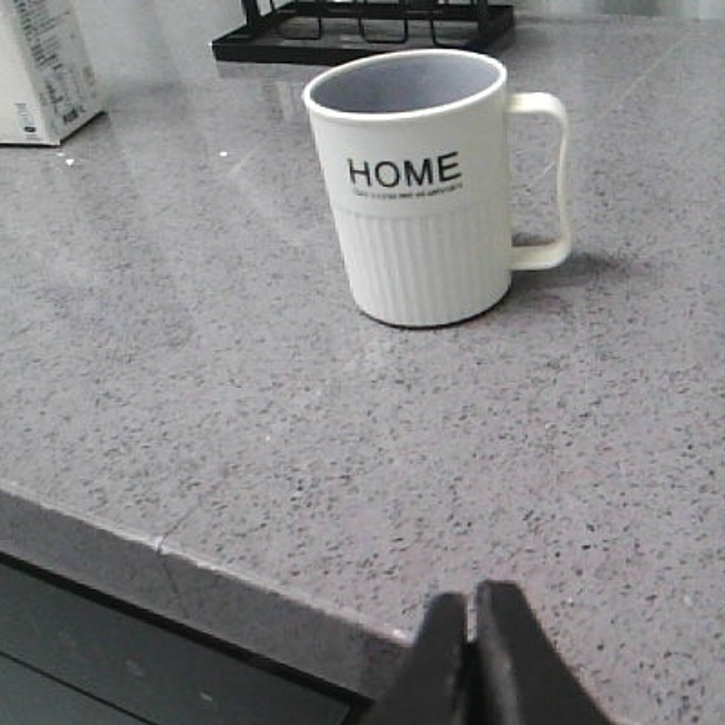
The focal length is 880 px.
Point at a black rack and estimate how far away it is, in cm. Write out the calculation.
Location: (301, 31)
Edge pixels: (227, 32), (504, 32)
Size in the image = 504 - 227 = 277 px
Physical size ≈ 24.5 cm
Depth = focal length · physical size / size in the image = 880 · 24.5 / 277 = 77.8 cm
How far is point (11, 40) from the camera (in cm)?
57.6
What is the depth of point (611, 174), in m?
0.49
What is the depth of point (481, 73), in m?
0.35
